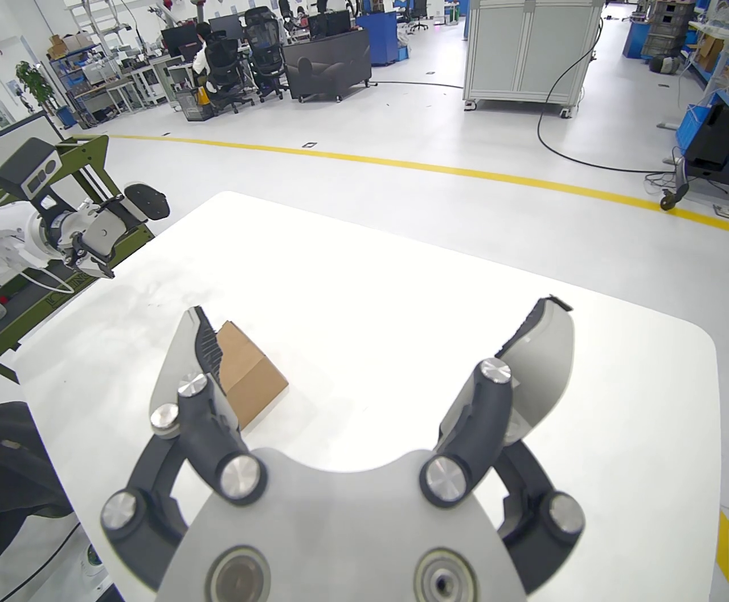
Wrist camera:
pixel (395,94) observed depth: 331 cm
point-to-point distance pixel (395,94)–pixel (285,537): 418 cm
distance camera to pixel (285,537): 5 cm
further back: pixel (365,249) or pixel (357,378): Pixel (365,249)
